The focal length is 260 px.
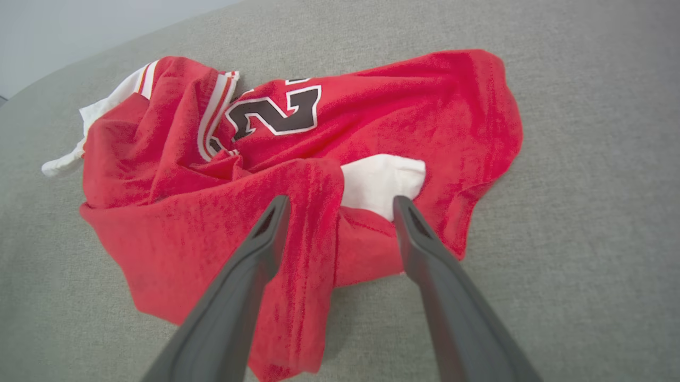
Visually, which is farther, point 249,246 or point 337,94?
point 337,94

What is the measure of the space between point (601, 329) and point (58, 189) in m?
0.458

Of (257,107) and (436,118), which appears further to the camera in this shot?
(257,107)

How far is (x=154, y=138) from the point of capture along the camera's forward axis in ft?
0.627

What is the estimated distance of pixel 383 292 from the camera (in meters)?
0.155

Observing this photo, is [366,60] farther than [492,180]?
Yes

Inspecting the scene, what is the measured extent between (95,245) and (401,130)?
275 mm

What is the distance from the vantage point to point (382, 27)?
24.2 cm

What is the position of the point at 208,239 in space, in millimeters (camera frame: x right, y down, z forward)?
(-69, 27, 138)

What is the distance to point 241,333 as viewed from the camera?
65 millimetres

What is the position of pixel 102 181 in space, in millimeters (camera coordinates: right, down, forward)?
(-156, -4, 166)

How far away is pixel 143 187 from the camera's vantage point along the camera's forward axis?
170 millimetres

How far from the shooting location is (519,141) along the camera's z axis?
16.0cm

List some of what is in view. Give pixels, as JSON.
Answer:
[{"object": "garment", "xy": [298, 159]}]

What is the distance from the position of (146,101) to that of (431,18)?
266 mm

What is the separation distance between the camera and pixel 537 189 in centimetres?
15.4

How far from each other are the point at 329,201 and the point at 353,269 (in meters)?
0.040

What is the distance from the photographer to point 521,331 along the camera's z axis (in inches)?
5.23
